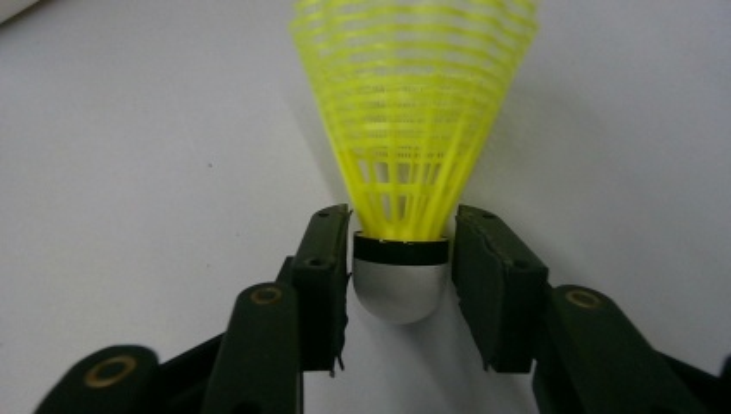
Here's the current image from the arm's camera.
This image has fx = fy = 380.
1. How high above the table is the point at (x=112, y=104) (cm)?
approx. 0.0 centimeters
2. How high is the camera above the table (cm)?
approx. 11.9 centimeters
